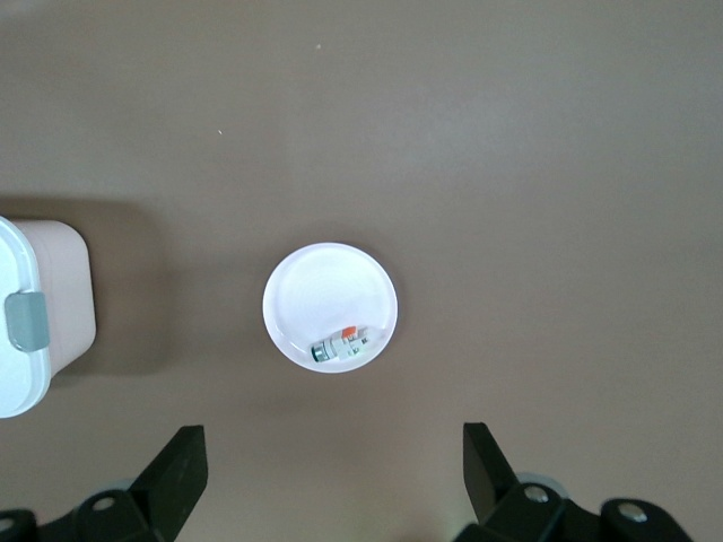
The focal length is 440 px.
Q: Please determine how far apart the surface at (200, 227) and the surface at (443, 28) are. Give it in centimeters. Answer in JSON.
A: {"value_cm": 40.9}
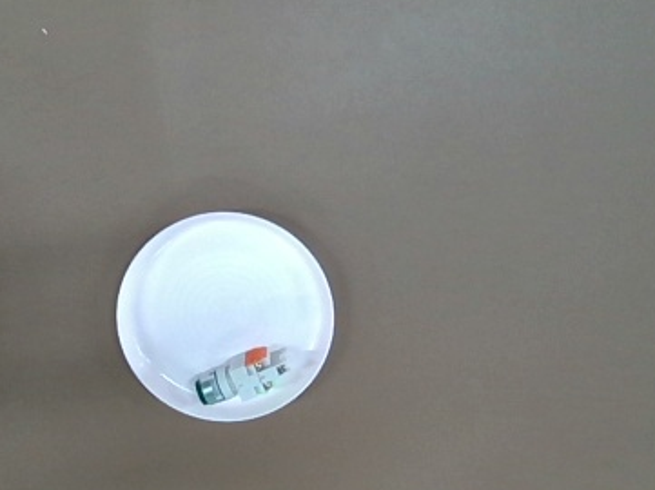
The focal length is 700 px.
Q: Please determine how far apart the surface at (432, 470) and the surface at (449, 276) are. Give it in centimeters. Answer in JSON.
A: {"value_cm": 18.2}
